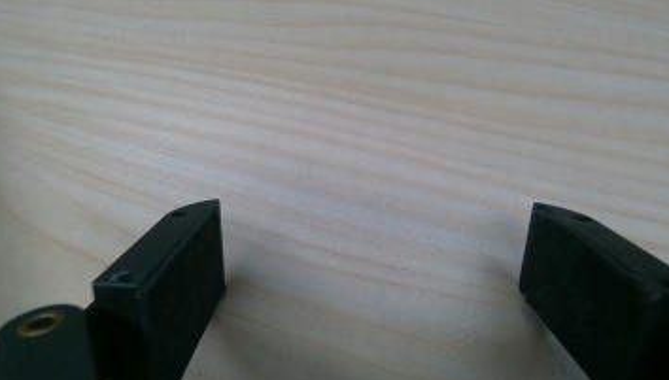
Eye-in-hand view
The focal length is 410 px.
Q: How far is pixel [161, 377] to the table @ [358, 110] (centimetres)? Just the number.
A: 9.6
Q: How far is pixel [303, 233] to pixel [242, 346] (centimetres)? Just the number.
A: 3.2
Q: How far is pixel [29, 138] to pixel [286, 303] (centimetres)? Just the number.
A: 9.6
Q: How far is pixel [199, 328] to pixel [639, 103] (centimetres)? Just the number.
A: 15.0
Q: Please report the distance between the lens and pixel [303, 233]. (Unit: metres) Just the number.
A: 0.110
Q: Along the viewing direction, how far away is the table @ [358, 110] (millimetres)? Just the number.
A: 132
